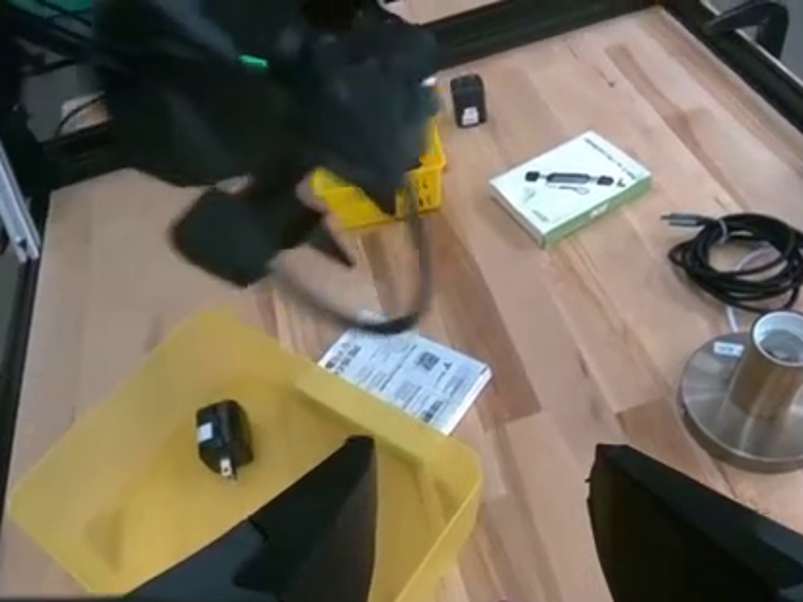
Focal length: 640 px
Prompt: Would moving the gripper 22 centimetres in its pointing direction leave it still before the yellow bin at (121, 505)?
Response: yes

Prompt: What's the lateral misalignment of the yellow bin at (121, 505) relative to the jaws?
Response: left: 9.4 inches

